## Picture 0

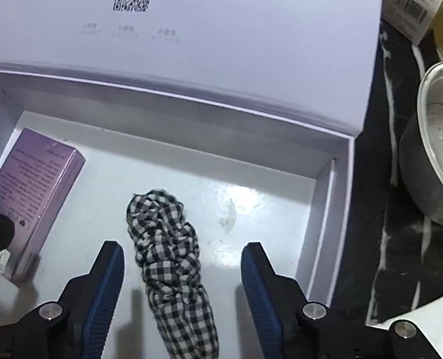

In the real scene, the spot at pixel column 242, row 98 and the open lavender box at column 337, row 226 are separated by 6.4 cm, point to point.
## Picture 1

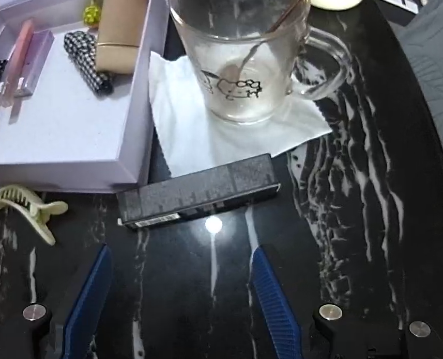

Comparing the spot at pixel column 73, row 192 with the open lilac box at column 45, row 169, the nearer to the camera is the open lilac box at column 45, row 169.
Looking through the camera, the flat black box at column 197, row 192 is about 22.1 cm away.
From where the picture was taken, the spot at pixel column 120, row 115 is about 26.8 cm away.
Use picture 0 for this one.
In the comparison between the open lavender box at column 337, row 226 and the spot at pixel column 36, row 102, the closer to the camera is the open lavender box at column 337, row 226.
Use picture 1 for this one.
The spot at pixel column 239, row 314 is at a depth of 20.7 cm.
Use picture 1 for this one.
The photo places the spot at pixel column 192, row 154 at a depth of 25.0 cm.
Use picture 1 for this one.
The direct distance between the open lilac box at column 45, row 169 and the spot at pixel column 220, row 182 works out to 12.8 cm.
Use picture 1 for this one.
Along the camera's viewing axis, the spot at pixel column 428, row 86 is 38.6 cm out.
